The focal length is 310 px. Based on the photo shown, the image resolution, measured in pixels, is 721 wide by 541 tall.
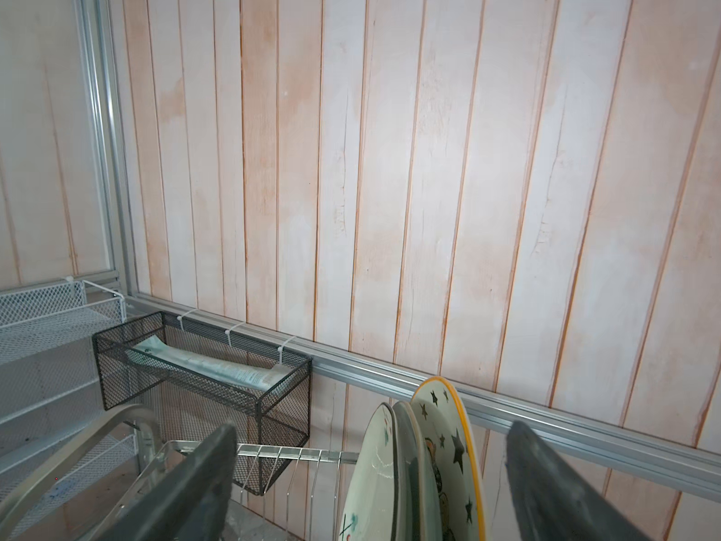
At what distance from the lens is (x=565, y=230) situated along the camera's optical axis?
0.350 m

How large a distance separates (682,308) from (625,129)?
0.190 m

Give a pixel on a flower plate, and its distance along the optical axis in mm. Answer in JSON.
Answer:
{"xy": [369, 470], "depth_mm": 295}

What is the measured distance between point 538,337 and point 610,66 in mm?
292

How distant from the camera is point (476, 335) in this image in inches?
16.32

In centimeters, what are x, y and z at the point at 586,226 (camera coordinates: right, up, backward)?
(26.1, 4.8, -34.0)

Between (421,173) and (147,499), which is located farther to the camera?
(421,173)

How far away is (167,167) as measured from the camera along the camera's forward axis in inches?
23.39

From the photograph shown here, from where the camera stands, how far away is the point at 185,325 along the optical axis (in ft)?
1.904

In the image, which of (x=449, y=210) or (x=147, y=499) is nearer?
(x=147, y=499)

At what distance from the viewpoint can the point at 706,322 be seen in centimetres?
30.9

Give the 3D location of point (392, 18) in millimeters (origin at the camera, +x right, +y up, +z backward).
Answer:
(43, 303, -389)

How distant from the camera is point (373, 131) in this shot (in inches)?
16.80

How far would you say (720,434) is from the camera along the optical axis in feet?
1.053

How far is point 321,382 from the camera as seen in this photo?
537 millimetres

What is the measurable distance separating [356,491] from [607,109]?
455 mm

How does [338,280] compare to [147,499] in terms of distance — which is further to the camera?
[338,280]

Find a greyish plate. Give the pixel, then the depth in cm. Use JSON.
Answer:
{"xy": [403, 424], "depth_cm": 23.0}

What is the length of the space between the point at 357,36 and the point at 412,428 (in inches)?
17.61
